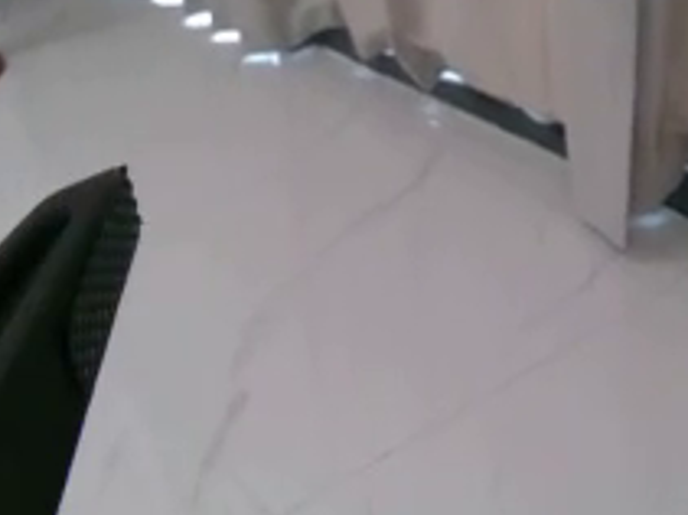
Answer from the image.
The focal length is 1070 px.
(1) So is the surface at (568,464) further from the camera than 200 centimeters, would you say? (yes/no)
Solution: no
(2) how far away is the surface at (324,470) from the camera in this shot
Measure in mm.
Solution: ~1398 millimeters
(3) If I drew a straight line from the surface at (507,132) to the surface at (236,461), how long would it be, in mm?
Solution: ~935 millimeters
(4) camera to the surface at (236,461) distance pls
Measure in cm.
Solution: ~144.1 centimeters
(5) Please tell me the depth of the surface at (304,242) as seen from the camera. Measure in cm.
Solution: ~184.9 centimeters
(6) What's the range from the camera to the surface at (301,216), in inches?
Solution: ~75.6 inches
